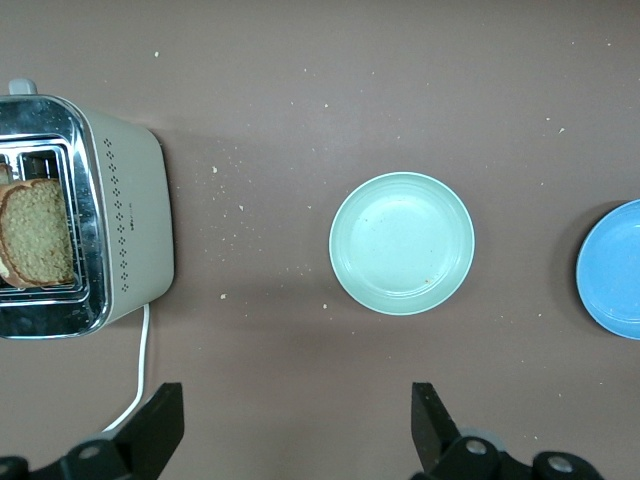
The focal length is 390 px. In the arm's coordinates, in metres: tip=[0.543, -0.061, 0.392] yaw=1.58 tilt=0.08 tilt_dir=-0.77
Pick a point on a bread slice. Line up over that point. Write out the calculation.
Bread slice: at (36, 254)
Where the gripper would land: (332, 249)
Offset right in the picture ≈ -0.280 m
Offset up in the picture ≈ 0.027 m
Picture right, in the arm's axes = (cos(yaw), sin(yaw)) = (cos(1.58), sin(1.58)) = (-0.009, 1.000)
Picture up, in the arm's axes = (-sin(yaw), cos(yaw)) = (-1.000, -0.009)
Move = offset right × picture right + offset up × picture up = -0.280 × (-0.009, 1.000) + 0.027 × (-1.000, -0.009) = (-0.024, -0.280) m
Goal = tip + move = (0.543, -0.061) + (-0.024, -0.280) = (0.519, -0.341) m
Distance to move = √((-0.024)² + (-0.280)²) = 0.281 m
Lined up already (within 0.02 m)? 0.281 ≥ 0.02, so no
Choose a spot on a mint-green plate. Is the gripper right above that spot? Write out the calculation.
Mint-green plate: at (401, 239)
Where the gripper would land: (332, 249)
Offset right in the picture ≈ 0.097 m
Offset up in the picture ≈ 0.011 m
Picture right, in the arm's axes = (cos(yaw), sin(yaw)) = (cos(1.58), sin(1.58)) = (-0.009, 1.000)
Picture up, in the arm's axes = (-sin(yaw), cos(yaw)) = (-1.000, -0.009)
Move = offset right × picture right + offset up × picture up = 0.097 × (-0.009, 1.000) + 0.011 × (-1.000, -0.009) = (-0.012, 0.097) m
Goal = tip + move = (0.543, -0.061) + (-0.012, 0.097) = (0.531, 0.036) m
Distance to move = √((-0.012)² + 0.097²) = 0.098 m
Lined up (within 0.02 m)? 0.098 ≥ 0.02, so no
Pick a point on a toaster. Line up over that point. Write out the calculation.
Toaster: at (105, 160)
Where the gripper would land: (332, 249)
Offset right in the picture ≈ -0.230 m
Offset up in the picture ≈ 0.117 m
Picture right, in the arm's axes = (cos(yaw), sin(yaw)) = (cos(1.58), sin(1.58)) = (-0.009, 1.000)
Picture up, in the arm's axes = (-sin(yaw), cos(yaw)) = (-1.000, -0.009)
Move = offset right × picture right + offset up × picture up = -0.230 × (-0.009, 1.000) + 0.117 × (-1.000, -0.009) = (-0.115, -0.231) m
Goal = tip + move = (0.543, -0.061) + (-0.115, -0.231) = (0.428, -0.292) m
Distance to move = √((-0.115)² + (-0.231)²) = 0.258 m
Lined up already (within 0.02 m)? 0.258 ≥ 0.02, so no
